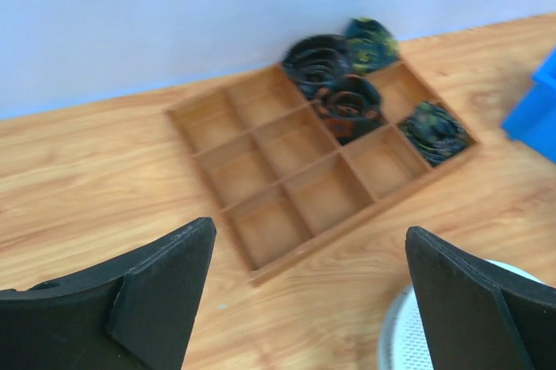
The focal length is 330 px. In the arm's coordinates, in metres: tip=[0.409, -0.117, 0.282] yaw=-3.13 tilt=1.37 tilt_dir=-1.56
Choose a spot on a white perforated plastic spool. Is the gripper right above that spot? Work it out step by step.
White perforated plastic spool: pixel (404, 354)
Spot straight below the gripper: (306, 314)
Error right in the image ≈ 0.093 m
Error up in the image ≈ -0.042 m
Image right, in the arm's axes = (cos(yaw), sin(yaw)) = (cos(-3.13), sin(-3.13)) = (-1.000, -0.012)
Image up, in the arm's axes = (-sin(yaw), cos(yaw)) = (0.012, -1.000)
Move = error right × image right + error up × image up = 0.093 × (-1.000, -0.012) + (-0.042) × (0.012, -1.000) = (-0.094, 0.041) m
New position = tip + move = (0.409, -0.117) + (-0.094, 0.041) = (0.315, -0.076) m
Length of the move = √((-0.094)² + 0.041²) = 0.103 m
Lined up (within 0.02 m)? 0.103 ≥ 0.02, so no
